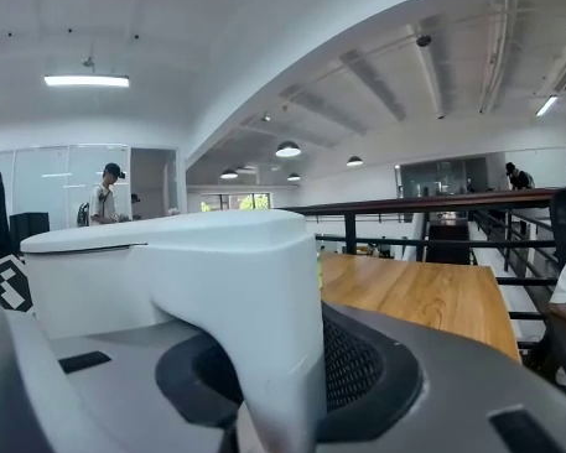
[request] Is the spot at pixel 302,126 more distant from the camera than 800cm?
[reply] No
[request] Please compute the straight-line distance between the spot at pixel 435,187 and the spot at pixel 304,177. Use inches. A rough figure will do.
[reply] 173
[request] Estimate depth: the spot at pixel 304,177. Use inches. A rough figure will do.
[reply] 267
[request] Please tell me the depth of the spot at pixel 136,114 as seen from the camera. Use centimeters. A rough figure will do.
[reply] 257
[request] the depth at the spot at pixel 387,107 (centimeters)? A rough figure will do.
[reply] 390
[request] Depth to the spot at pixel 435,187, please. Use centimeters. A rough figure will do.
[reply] 451
